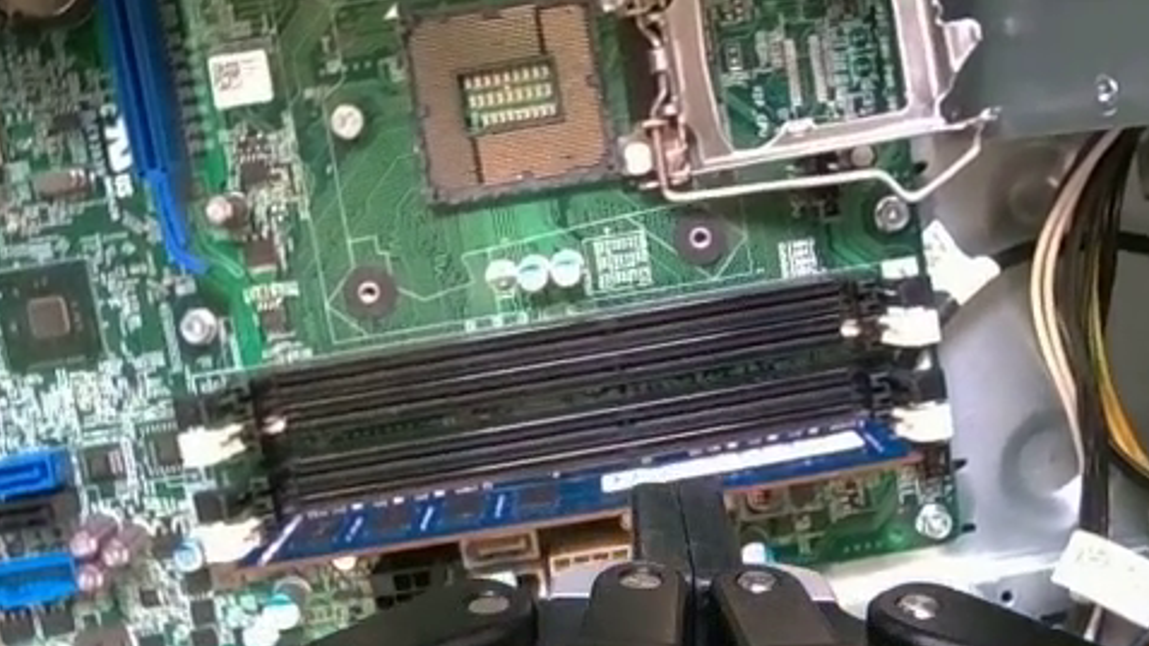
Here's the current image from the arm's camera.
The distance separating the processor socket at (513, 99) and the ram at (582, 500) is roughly 0.09 m.
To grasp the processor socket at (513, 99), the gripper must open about 0.04 m.
